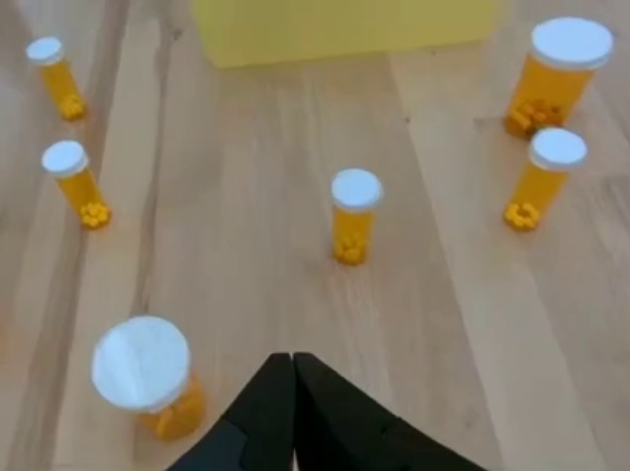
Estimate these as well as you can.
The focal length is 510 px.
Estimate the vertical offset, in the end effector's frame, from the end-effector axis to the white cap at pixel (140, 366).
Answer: It's 59 mm down.
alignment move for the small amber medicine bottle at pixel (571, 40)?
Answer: That's 189 mm right and 87 mm up.
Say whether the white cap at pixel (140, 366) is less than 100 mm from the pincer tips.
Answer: Nope
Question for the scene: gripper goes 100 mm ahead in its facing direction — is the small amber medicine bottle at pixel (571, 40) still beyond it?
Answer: Yep
